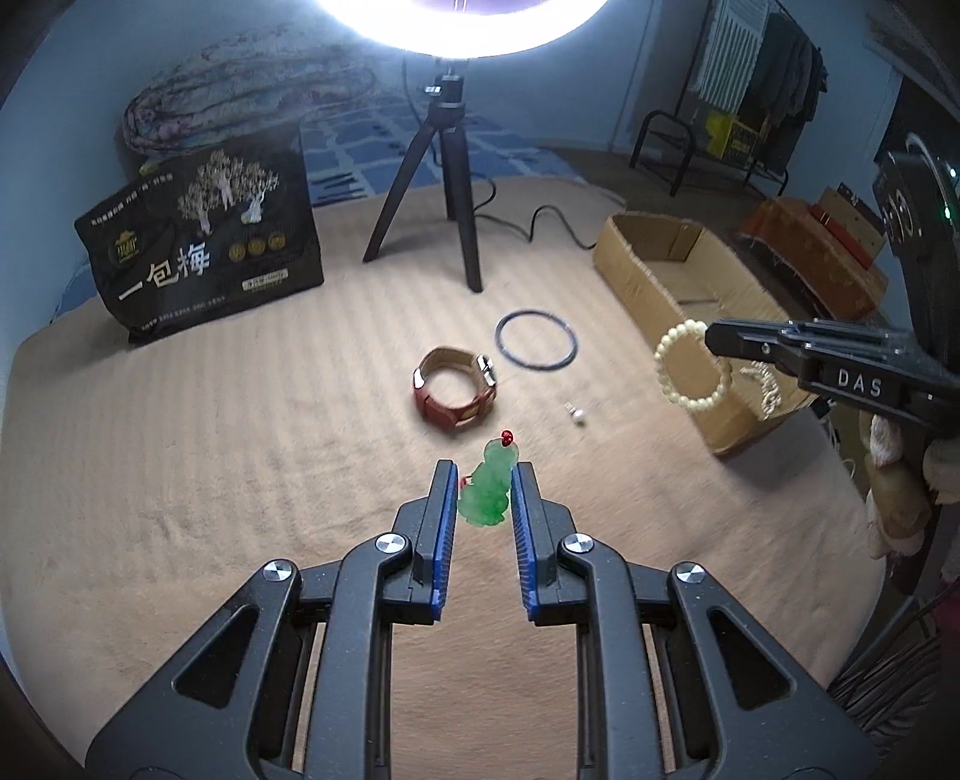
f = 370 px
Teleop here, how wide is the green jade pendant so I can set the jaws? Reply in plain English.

Approximately 1.3 cm.

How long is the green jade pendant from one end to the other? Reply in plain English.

Around 3.4 cm long.

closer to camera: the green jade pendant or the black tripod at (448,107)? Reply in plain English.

The green jade pendant is nearer.

